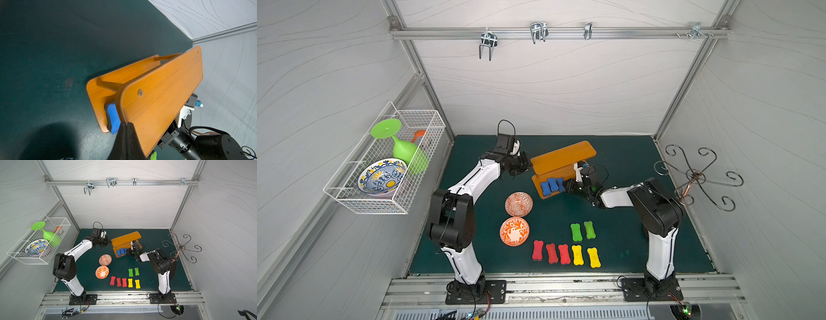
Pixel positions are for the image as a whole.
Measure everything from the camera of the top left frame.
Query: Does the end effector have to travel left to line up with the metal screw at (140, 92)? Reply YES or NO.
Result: NO.
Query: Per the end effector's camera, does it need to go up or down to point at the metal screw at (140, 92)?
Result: In the picture, up.
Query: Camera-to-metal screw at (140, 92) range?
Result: The metal screw at (140, 92) sits about 4 inches away.
